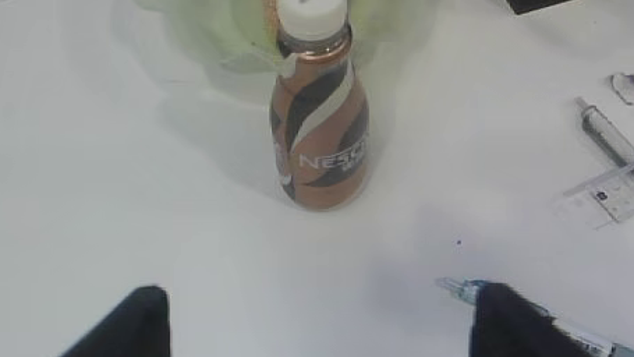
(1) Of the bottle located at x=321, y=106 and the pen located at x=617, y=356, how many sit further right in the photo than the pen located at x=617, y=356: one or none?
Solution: none
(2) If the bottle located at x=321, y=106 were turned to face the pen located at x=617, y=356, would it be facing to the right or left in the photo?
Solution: right
